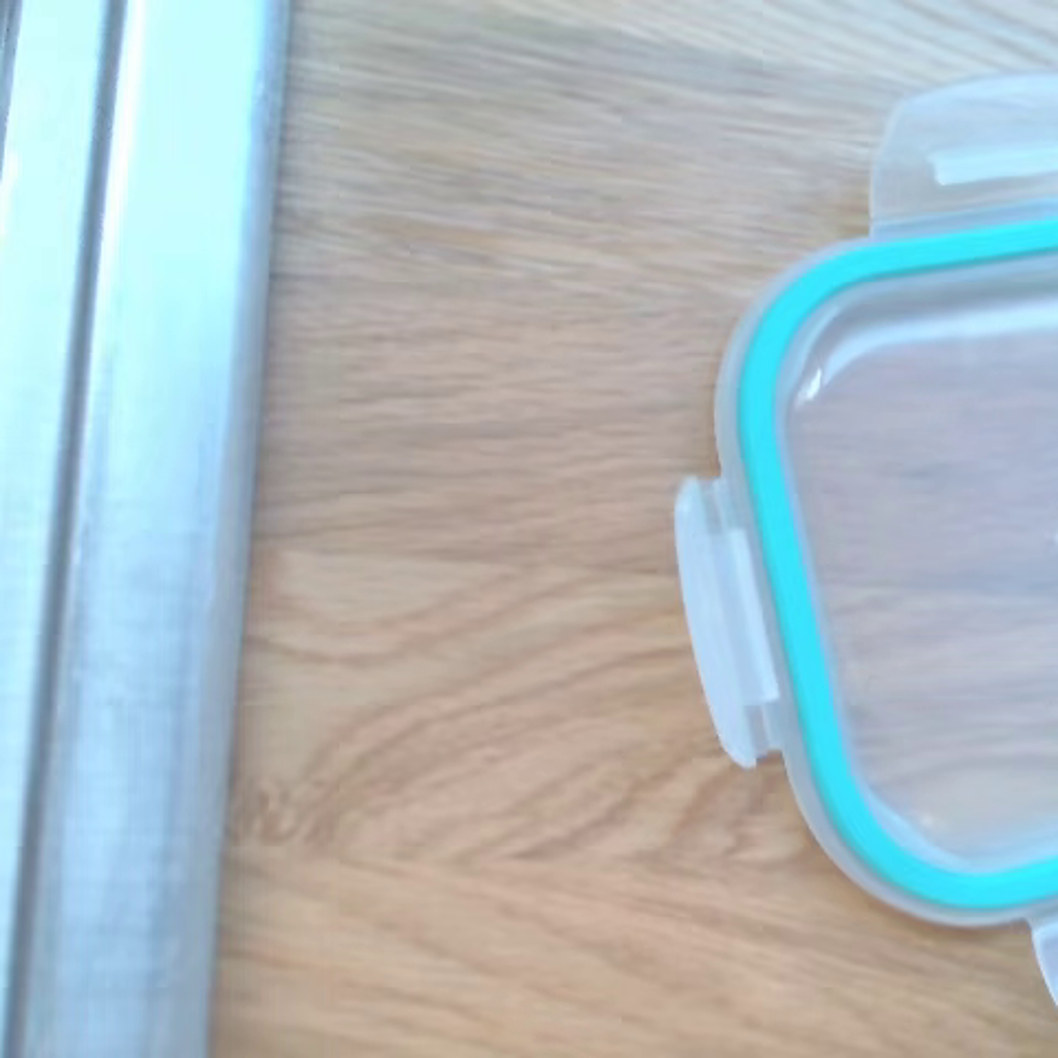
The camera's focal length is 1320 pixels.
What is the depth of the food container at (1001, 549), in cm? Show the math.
Real size: about 16.8 cm
Edge pixels: (1000, 78), (1000, 922)
Apparent size = 922 - 78 = 844 px
Distance from the camera = focal length * real size / apparent size = 1320 * 16.8 / 844 = 26.3 cm
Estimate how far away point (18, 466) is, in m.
0.209
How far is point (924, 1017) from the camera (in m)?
0.245
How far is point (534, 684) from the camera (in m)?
0.233
